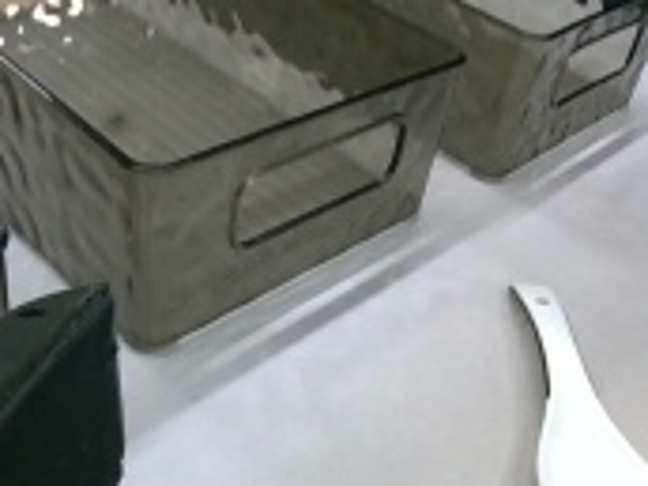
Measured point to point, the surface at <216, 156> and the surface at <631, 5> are 10.2 in apart.
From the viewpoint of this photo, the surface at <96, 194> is 9.9 in away.
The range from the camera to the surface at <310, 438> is 10.2 in.
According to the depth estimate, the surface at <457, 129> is 15.5 in from the camera.
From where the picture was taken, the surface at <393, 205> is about 13.4 in away.
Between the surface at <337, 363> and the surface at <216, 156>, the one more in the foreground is the surface at <216, 156>.
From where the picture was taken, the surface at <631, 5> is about 15.7 in away.
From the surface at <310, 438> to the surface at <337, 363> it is 1.4 in.
